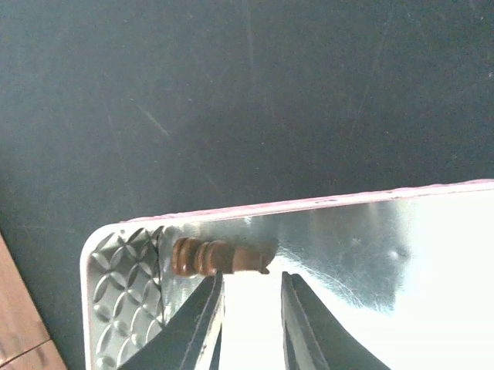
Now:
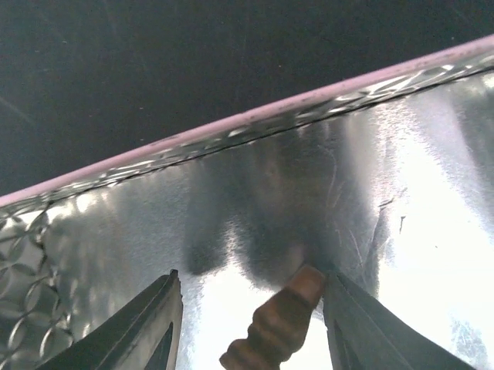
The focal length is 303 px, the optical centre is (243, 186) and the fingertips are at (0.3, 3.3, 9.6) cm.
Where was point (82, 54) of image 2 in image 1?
[223, 93]
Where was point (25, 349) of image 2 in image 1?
[139, 332]
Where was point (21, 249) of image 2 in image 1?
[146, 250]
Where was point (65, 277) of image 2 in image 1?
[168, 278]
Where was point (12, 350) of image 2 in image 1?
[132, 332]
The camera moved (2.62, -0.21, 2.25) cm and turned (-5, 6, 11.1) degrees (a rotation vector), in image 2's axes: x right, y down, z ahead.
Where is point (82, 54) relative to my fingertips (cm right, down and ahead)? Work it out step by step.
In image 1: (223, 93)
Lens distortion: small
Without the rotation = (223, 93) rotated by (5, -6, -11.1) degrees = (169, 71)
Parallax in x = 169 − 82 = 87 px
Pixels from centre = 169 − 243 = -74 px
Depth = (focal length × move right − pixels from centre × move ahead) / parallax = (303 × 2.62 − (-74) × 2.25) / 87 = (793.86 − (-166.5)) / 87 = 960.36 / 87 = 11.0 cm
Right of the camera = (x − centre x) × depth / focal length = (82 − 243) × 11.0 / 303 = -5.8 cm
Down from the camera = (y − centre y) × depth / focal length = (54 − 186) × 11.0 / 303 = -4.8 cm
From the fingertips = (right, down, depth) − fingertips = (-5.8, -4.8, 11.0) − (0.3, 3.3, 9.6) = (-6.1, -8.1, 1.4) cm
Is that point where the fingertips would close? no
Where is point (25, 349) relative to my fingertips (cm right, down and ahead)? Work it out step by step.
In image 1: (139, 332)
Lens distortion: small
Without the rotation = (139, 332) rotated by (5, -6, -11.1) degrees = (135, 325)
Parallax in x = 135 − 25 = 110 px
Pixels from centre = 135 − 243 = -108 px
Depth = (focal length × move right − pixels from centre × move ahead) / parallax = (303 × 2.62 − (-108) × 2.25) / 110 = (793.86 − (-243)) / 110 = 1036.86 / 110 = 9.4 cm
Right of the camera ≈ -6.9 cm
Down from the camera ≈ 5.2 cm
From the fingertips = (right, down, depth) − fingertips = (-6.9, 5.2, 9.4) − (0.3, 3.3, 9.6) = (-7.2, 1.9, -0.2) cm
Is that point where the fingertips would close? no
